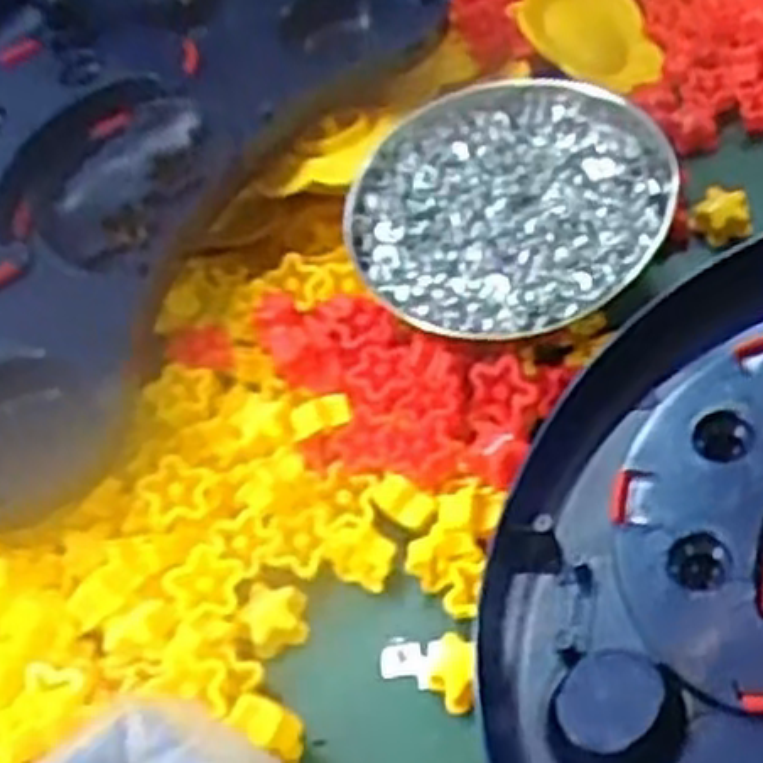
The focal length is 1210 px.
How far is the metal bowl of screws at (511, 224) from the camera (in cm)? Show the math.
Edge pixels: (343, 209), (677, 209)
Real span ≈ 13.9 cm
Span in the image = 677 - 343 = 334 px
Distance = focal length × real span / span in the image = 1210 × 13.9 / 334 = 50.4 cm
